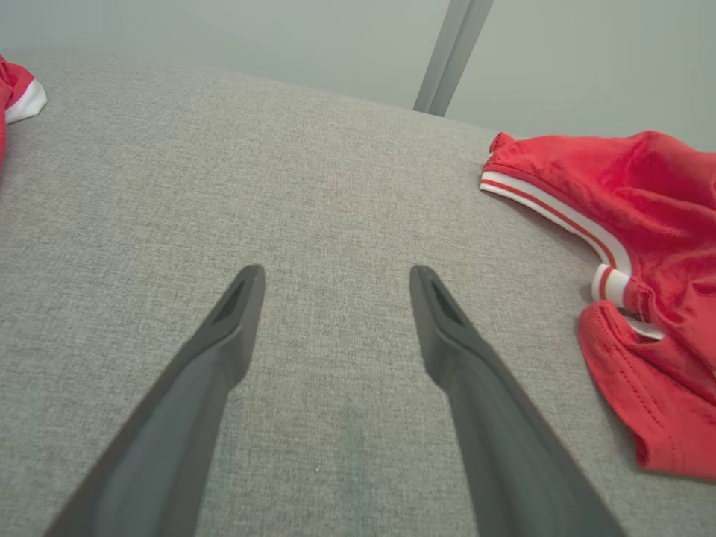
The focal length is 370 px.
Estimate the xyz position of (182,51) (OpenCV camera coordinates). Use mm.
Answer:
(-311, -387, 599)

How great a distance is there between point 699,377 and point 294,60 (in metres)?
0.675

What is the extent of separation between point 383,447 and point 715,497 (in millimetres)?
158

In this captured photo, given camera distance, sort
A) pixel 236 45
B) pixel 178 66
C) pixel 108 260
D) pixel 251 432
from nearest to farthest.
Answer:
pixel 251 432 < pixel 108 260 < pixel 178 66 < pixel 236 45

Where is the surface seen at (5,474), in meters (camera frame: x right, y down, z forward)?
(-0.114, 0.068, 0.105)

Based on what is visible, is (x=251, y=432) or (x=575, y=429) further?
(x=575, y=429)

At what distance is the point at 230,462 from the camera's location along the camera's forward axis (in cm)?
12.6

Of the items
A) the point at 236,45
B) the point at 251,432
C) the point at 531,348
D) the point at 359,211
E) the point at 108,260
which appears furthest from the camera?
the point at 236,45

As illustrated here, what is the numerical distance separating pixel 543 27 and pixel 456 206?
57.8 centimetres

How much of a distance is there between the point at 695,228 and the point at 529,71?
59.4 centimetres

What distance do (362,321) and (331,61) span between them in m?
0.607

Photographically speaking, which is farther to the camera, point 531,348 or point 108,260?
point 531,348

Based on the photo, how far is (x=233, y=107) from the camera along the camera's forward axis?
0.290 m

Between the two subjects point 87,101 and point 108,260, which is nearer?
point 108,260

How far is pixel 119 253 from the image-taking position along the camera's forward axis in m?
0.164

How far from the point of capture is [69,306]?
142 millimetres

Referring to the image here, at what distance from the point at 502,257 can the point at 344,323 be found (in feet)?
0.383

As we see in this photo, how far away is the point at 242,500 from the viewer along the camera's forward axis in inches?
4.78

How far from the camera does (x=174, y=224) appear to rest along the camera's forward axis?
184 millimetres

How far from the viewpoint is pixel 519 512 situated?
0.180ft

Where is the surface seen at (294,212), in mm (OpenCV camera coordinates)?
(-38, -33, 213)

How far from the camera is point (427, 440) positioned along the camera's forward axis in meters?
0.150

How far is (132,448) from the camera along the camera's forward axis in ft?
0.180
